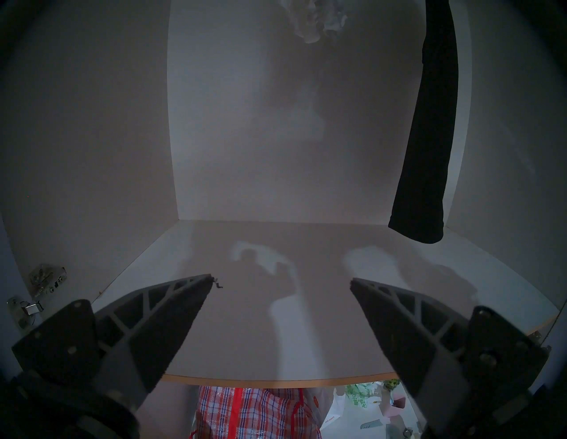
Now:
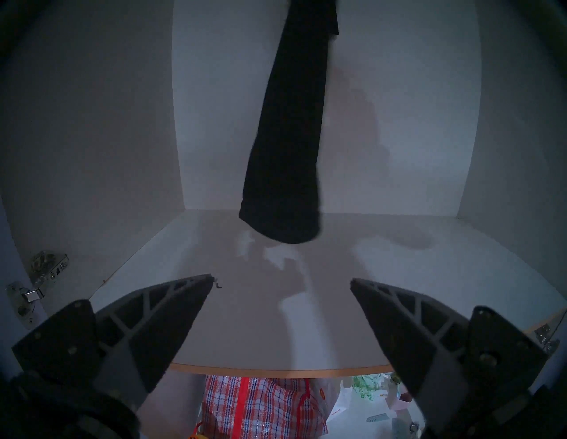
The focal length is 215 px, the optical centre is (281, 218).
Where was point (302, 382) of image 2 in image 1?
[296, 390]
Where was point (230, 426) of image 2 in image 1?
[225, 434]
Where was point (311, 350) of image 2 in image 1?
[304, 361]
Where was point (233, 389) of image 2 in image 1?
[227, 398]
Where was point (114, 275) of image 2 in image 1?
[110, 287]
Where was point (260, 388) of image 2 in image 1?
[253, 397]
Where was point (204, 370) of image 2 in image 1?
[198, 381]
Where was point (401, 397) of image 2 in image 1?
[394, 404]
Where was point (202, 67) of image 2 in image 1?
[197, 80]
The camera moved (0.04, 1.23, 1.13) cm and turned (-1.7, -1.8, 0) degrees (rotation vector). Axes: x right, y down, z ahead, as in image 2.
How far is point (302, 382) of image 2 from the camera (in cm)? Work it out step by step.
Match in image 1: (296, 390)
Lens distortion: too large to triangulate
Depth by eye ≈ 70.9 cm
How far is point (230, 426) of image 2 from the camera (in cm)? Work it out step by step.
Match in image 1: (225, 434)
Lens distortion: too large to triangulate
Depth by eye ≈ 60.6 cm
